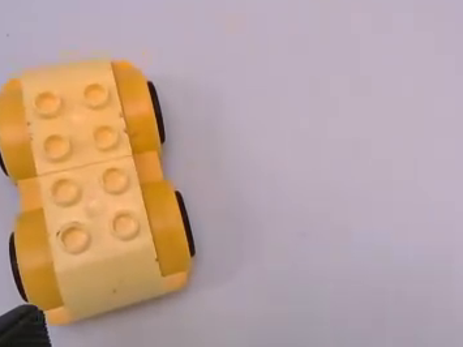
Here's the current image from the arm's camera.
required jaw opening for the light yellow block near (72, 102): 3 cm
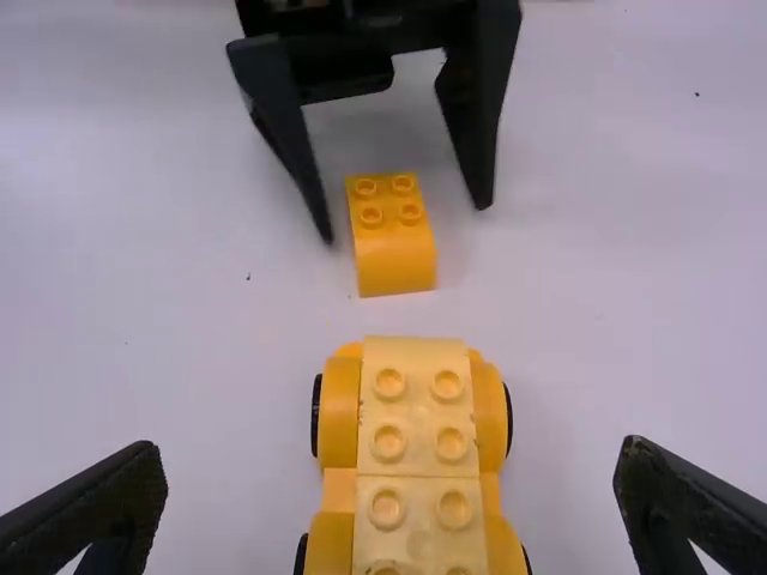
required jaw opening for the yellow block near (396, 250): 3 cm
